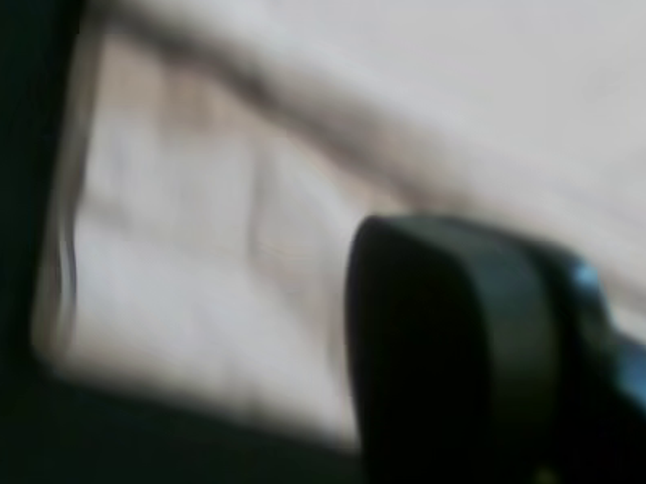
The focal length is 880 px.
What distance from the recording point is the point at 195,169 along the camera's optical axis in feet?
0.771

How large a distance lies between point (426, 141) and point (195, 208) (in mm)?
82

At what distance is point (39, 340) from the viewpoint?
0.654ft

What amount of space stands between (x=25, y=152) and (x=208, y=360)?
0.228ft

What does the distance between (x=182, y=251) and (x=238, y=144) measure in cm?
3.6

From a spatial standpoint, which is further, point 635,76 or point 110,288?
point 635,76

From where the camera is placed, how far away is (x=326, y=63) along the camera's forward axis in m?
0.268

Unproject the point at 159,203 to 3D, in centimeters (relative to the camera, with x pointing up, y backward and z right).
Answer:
(1.0, -22.6, -4.2)

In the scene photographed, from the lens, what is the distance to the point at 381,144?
0.272 metres

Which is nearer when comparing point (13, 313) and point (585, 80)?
point (13, 313)

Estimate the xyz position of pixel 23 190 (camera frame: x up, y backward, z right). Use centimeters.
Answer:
(1.3, -20.7, -7.3)

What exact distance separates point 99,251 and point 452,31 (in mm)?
145

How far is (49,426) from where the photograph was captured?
19.6 centimetres

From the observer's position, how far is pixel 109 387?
20.6cm

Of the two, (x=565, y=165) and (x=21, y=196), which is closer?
(x=21, y=196)

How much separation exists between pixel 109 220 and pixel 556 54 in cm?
17.6

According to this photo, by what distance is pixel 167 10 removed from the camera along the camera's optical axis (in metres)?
0.243

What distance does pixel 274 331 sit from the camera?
0.236 metres

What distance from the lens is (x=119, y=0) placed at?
0.772ft

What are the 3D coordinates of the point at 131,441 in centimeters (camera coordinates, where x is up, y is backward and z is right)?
(-4.8, -20.6, -4.6)
